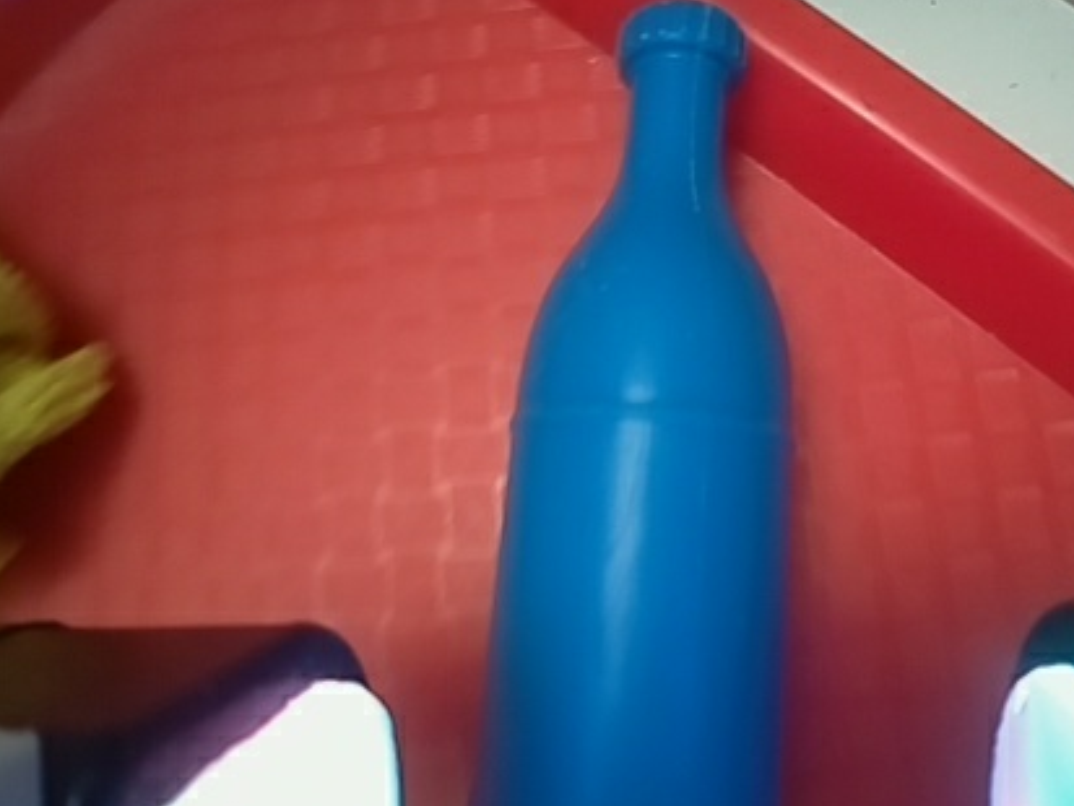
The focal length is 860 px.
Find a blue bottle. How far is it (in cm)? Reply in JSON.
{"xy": [641, 570], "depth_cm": 8.8}
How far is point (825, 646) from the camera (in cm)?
11.4
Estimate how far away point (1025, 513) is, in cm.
11.8
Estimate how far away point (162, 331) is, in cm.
12.5
